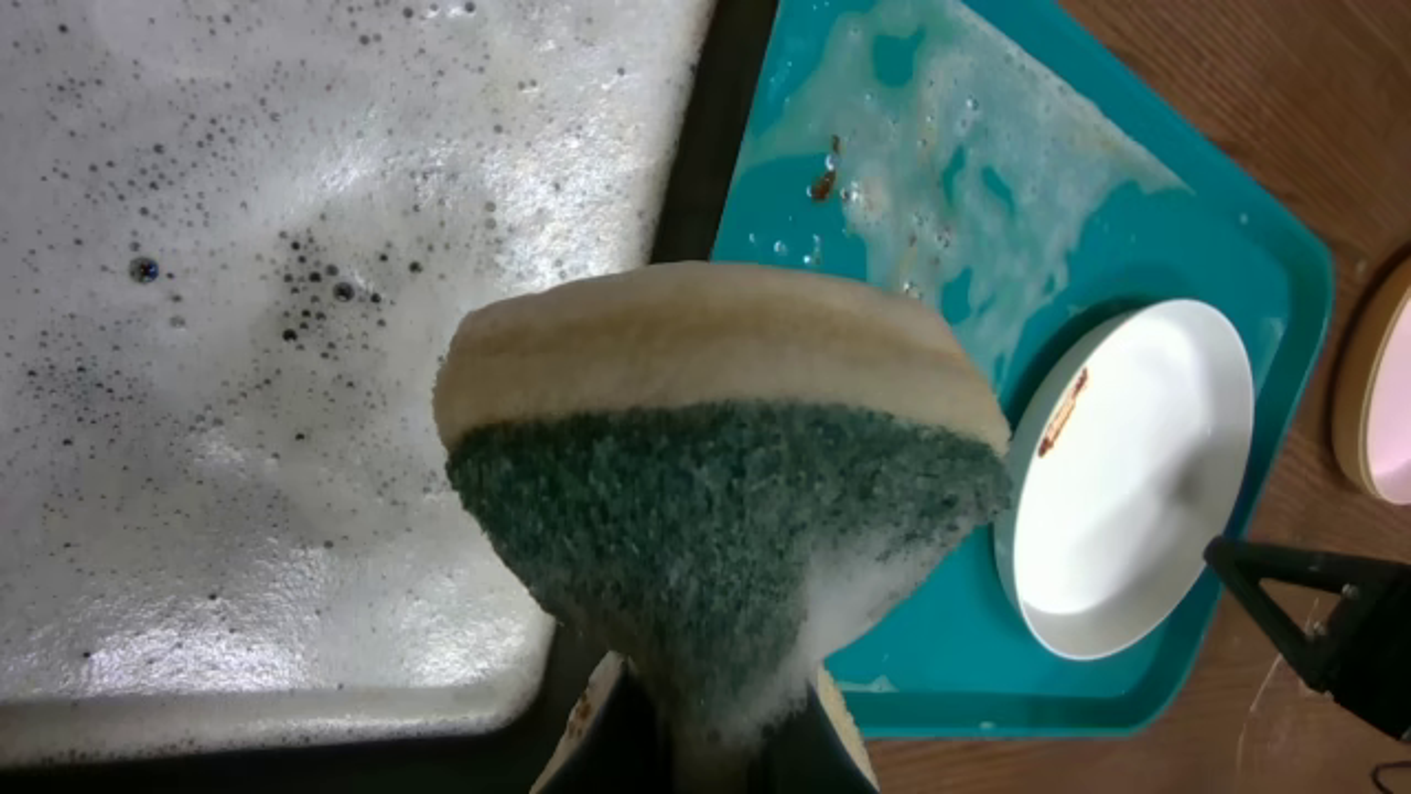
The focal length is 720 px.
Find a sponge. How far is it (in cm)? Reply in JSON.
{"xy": [728, 477], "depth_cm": 6.9}
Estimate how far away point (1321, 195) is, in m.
0.411
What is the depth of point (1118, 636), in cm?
39.4
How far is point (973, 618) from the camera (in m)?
0.351
